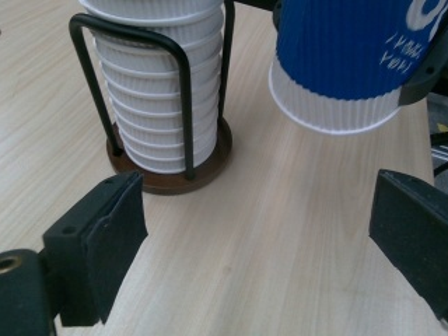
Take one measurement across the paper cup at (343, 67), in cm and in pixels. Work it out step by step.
Real span ≈ 6.2 cm
Edges: (272, 67), (415, 67)
Span in pixels = 415 - 272 = 143 px
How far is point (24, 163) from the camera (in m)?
0.25
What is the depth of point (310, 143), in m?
0.29
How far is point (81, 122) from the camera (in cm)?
28.0
